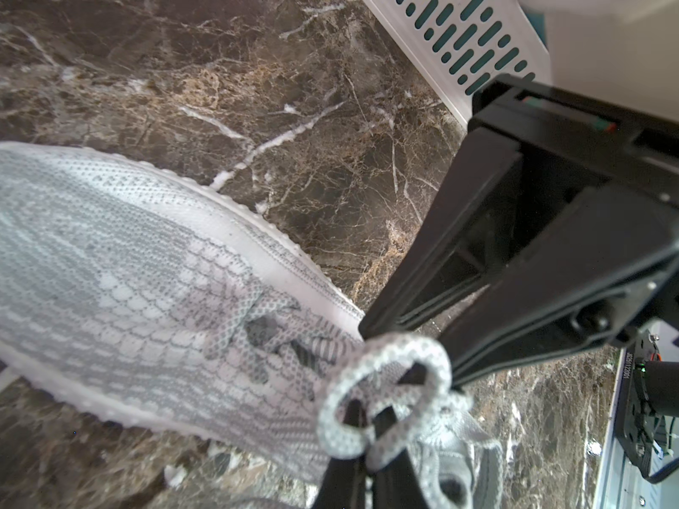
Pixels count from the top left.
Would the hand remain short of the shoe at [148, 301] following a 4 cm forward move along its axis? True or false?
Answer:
false
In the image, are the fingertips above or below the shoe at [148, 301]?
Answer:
The fingertips appear below the shoe at [148, 301] in the image.
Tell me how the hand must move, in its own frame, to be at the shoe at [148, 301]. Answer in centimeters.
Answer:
Move 8.5 cm to the left, 2.3 cm up and 2.8 cm forward.
